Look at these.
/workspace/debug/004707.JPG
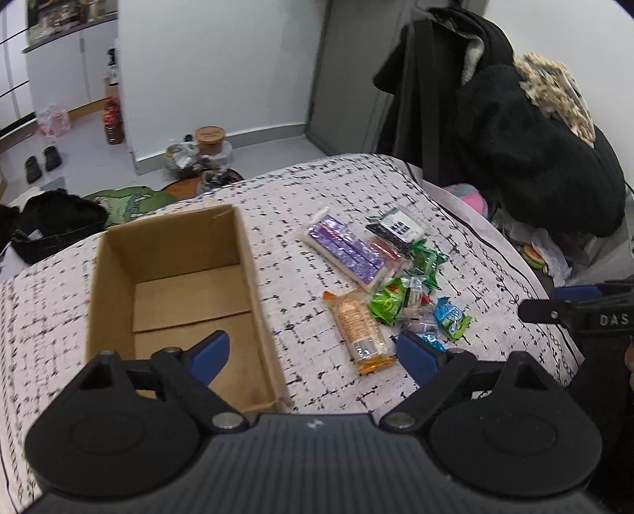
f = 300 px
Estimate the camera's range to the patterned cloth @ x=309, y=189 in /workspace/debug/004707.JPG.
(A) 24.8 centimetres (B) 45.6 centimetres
(B)
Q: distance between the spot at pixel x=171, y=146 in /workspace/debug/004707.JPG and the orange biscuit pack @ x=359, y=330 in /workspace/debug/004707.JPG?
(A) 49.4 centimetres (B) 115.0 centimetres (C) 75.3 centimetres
(B)
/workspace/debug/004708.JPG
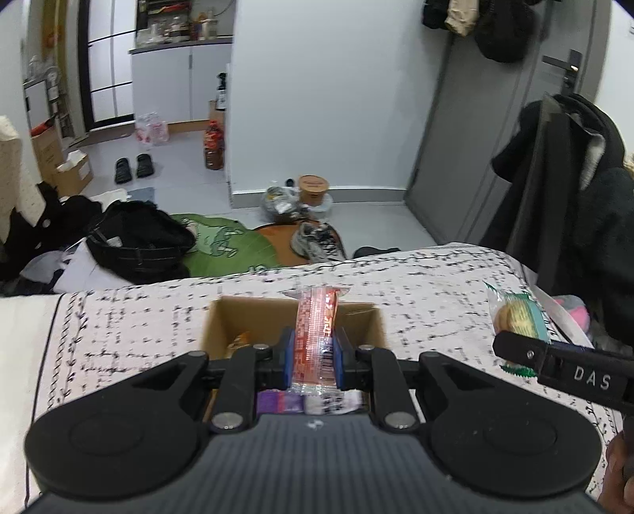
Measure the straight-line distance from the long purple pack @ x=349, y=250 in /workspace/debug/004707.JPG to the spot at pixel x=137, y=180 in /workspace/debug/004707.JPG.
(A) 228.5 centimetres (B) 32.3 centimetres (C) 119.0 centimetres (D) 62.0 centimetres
(C)
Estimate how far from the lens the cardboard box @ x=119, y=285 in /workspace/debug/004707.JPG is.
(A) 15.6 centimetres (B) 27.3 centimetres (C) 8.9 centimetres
(B)
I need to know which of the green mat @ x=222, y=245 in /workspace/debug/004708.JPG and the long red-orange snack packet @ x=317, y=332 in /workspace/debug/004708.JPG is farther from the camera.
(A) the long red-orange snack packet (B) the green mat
(B)
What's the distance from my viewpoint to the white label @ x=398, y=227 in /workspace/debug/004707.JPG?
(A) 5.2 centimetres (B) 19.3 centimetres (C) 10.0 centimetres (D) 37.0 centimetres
(D)
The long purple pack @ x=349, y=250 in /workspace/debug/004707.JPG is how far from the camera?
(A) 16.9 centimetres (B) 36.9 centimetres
(B)
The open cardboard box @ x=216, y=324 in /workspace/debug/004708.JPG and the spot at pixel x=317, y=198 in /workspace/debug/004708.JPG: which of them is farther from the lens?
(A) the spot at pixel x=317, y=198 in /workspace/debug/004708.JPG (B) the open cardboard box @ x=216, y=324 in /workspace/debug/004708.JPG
(A)
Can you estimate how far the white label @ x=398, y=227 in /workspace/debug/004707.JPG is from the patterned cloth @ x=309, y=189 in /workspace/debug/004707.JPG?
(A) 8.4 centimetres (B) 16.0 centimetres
(B)
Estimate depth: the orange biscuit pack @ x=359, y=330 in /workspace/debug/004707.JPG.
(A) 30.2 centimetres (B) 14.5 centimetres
(A)
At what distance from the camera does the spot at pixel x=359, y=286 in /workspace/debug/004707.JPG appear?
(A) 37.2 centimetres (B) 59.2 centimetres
(A)
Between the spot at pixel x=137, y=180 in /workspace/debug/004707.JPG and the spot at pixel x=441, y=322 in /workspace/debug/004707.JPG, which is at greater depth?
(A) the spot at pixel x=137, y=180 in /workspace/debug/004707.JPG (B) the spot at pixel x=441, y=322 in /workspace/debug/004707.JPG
(A)
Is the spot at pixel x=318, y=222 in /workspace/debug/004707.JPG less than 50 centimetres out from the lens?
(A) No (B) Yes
(B)
